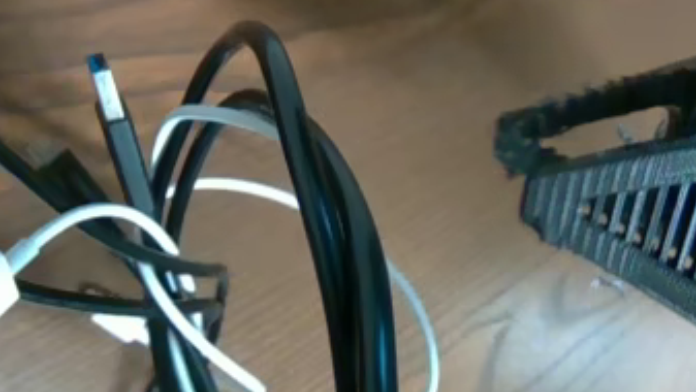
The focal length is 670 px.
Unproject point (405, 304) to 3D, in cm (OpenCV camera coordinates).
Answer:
(3.2, 5.9, 36.1)

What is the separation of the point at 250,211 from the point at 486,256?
0.170 metres

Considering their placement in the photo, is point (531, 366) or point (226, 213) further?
point (531, 366)

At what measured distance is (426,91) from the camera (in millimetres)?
384

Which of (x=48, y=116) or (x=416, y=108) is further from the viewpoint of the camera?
(x=416, y=108)

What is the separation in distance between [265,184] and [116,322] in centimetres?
9.0

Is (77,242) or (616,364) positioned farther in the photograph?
(616,364)

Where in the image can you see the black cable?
(321, 227)

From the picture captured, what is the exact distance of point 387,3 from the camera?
369mm

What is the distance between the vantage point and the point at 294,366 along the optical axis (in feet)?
1.008

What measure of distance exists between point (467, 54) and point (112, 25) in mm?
220

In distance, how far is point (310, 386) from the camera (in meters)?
0.312

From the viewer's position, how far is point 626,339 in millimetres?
519

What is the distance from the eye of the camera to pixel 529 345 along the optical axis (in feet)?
1.422

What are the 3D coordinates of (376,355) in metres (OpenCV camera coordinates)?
(0.004, 0.020, 0.083)

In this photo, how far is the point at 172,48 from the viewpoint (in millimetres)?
283

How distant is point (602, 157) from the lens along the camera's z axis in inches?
6.72

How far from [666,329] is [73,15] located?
20.58 inches

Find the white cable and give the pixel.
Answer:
(188, 312)
